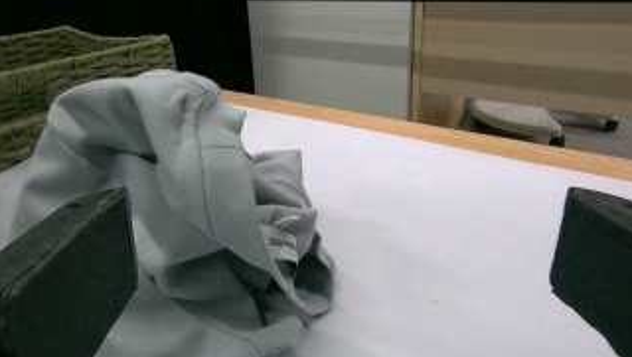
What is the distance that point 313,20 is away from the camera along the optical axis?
1574 mm

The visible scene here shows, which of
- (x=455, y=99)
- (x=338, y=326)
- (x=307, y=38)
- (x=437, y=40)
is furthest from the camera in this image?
(x=455, y=99)

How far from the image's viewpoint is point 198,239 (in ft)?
0.649

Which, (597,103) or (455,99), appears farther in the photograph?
(455,99)

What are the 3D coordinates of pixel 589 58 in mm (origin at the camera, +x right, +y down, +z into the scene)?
(767, -338, 1215)

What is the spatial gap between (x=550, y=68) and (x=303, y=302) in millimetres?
1316

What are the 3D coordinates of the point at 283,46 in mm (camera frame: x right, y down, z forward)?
(-129, -521, 1681)

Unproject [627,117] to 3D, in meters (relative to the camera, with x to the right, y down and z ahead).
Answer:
(0.878, -0.173, 1.228)

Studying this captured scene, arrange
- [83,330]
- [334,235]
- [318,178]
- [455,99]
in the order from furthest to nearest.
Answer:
[455,99]
[318,178]
[334,235]
[83,330]

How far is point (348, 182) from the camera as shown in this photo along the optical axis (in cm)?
39.5

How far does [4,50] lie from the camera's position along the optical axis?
56.2 centimetres

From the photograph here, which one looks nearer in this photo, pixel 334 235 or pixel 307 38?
pixel 334 235

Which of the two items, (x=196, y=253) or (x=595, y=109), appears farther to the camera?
(x=595, y=109)

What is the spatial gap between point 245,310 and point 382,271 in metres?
0.098

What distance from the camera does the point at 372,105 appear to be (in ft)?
5.334

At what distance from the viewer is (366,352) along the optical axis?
229mm

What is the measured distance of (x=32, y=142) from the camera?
1.286 feet

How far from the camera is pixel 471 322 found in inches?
9.59

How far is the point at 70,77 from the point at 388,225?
1.087 feet

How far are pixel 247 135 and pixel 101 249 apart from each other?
44.1 centimetres

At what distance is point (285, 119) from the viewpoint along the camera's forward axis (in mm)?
552

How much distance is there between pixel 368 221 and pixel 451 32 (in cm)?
124.6

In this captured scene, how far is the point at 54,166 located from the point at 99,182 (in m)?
0.024
